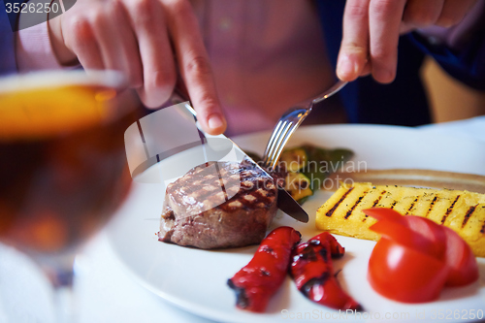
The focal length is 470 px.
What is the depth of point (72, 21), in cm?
16.4
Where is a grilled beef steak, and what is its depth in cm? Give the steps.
Location: (218, 206)
Opposite edges: (161, 221), (276, 192)
Size in pixels = √((276 − 161)² + (221 − 192)²) = 119 px
Actual size ≈ 7.6 cm
Depth = focal length × actual size / size in pixels = 470 × 7.6 / 119 = 30.0 cm
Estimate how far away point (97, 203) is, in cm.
17.1
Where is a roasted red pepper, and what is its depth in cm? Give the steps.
Location: (265, 270)
Opposite edges: (241, 307), (291, 228)
Size in pixels = √((291 − 241)² + (307 − 228)²) = 93 px
Actual size ≈ 5.5 cm
Depth = focal length × actual size / size in pixels = 470 × 5.5 / 93 = 27.8 cm
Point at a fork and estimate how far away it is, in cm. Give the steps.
Location: (292, 125)
Opposite edges: (263, 166), (339, 80)
Size in pixels = √((339 − 263)² + (166 − 80)²) = 115 px
Actual size ≈ 9.2 cm
Depth = focal length × actual size / size in pixels = 470 × 9.2 / 115 = 37.6 cm
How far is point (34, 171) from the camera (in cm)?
15.4
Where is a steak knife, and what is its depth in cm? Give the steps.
Location: (282, 193)
Opposite edges: (174, 92), (307, 221)
Size in pixels = √((307 − 174)² + (221 − 92)²) = 185 px
Actual size ≈ 13.4 cm
Depth = focal length × actual size / size in pixels = 470 × 13.4 / 185 = 34.0 cm
